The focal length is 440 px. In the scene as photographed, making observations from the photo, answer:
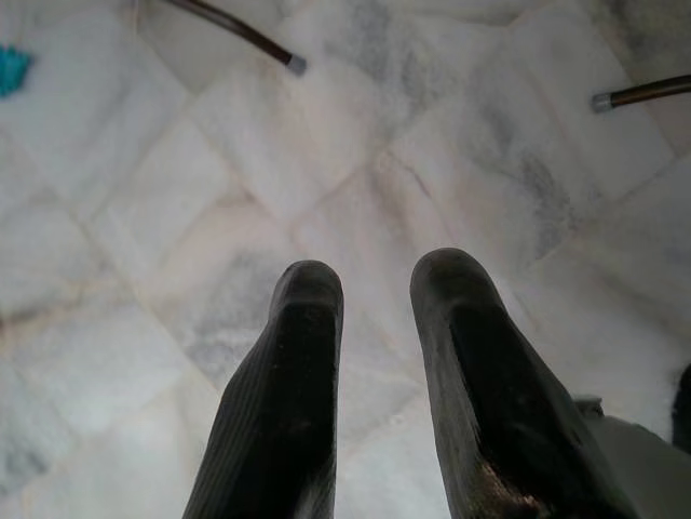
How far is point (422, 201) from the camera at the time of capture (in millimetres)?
665

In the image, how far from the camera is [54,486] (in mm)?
715

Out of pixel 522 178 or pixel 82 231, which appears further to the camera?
pixel 82 231

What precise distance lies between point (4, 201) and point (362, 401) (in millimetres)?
728

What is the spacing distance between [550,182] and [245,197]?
0.47m

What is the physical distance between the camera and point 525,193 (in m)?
0.65

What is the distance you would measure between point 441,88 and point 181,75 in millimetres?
434

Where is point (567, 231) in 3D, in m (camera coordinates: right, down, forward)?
(0.318, -0.042, 0.637)

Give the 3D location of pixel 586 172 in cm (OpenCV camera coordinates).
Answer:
(34.8, -13.0, 64.0)

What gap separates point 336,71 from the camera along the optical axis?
2.277 feet

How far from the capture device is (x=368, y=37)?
69.2 centimetres

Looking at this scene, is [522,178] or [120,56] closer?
[522,178]

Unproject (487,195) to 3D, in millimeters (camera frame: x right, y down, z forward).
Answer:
(206, -98, 654)

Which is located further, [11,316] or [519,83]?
[11,316]

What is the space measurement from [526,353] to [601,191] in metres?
0.67

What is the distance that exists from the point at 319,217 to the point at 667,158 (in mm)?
517

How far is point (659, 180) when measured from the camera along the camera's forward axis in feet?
2.06

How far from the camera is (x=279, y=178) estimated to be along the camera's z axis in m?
0.69

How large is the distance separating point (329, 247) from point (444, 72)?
1.055ft

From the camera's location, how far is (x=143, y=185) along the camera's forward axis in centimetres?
73.0

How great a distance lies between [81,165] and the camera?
0.77m
